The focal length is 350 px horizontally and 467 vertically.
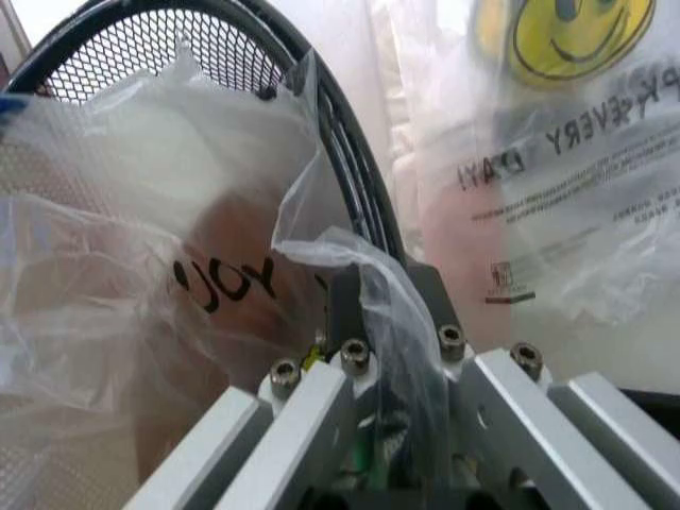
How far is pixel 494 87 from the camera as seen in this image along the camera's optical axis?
26.1cm

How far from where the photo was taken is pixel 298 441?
6.6cm

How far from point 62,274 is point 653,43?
390 mm

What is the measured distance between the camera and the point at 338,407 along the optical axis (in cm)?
7.8

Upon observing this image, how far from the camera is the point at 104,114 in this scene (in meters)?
0.152

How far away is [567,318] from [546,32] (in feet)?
0.532

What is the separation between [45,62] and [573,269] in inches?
13.21

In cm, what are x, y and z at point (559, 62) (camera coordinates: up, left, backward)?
(10.5, -15.7, -24.1)

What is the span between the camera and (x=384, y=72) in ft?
1.171

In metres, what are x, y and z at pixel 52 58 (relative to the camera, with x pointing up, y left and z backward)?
(0.064, 0.121, -0.144)

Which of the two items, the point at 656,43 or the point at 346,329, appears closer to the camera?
the point at 346,329

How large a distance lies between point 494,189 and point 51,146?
10.81 inches

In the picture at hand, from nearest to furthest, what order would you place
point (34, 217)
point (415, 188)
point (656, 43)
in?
point (34, 217)
point (656, 43)
point (415, 188)

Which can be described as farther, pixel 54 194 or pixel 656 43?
pixel 656 43

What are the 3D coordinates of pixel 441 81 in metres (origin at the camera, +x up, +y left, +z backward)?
(0.113, -0.088, -0.289)

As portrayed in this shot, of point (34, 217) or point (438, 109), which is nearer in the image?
point (34, 217)

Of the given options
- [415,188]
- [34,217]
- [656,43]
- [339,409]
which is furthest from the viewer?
[415,188]

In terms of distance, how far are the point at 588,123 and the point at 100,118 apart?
0.305 m

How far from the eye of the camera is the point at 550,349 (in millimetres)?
282

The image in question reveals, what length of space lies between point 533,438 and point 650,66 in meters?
0.296

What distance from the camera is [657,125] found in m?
0.255

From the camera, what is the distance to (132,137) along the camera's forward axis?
6.04 inches

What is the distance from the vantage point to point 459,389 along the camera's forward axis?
0.089 metres
